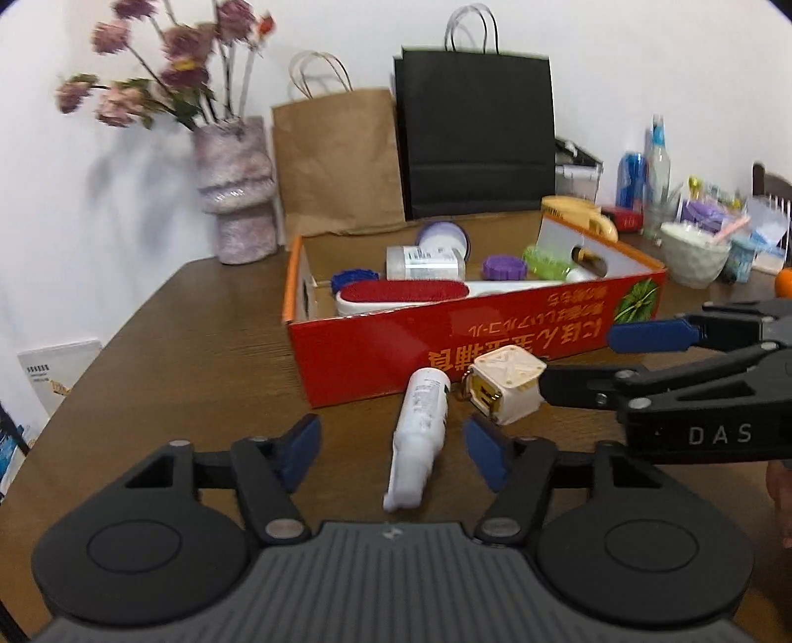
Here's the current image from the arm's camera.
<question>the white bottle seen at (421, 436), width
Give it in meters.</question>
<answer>0.029 m</answer>
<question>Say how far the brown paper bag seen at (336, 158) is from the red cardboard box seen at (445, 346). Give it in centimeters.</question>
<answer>43.4 cm</answer>
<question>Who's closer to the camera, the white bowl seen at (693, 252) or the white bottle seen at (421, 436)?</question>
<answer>The white bottle</answer>
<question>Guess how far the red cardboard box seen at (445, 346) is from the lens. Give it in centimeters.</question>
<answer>25.0 cm</answer>
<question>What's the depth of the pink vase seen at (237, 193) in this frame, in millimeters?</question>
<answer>502 mm</answer>
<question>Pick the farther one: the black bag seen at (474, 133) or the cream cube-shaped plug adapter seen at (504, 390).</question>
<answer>The black bag</answer>
